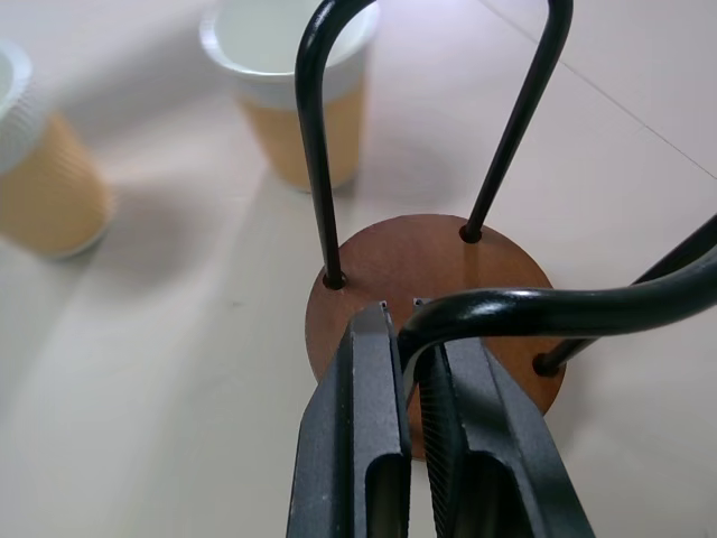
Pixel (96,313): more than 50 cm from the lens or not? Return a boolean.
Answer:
false
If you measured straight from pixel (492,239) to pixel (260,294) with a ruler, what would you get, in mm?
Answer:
115 mm
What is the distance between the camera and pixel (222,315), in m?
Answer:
0.220 m
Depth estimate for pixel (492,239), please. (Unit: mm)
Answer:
188 mm
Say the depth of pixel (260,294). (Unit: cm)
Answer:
22.5 cm
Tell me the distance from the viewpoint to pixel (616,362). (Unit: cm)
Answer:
20.0 cm
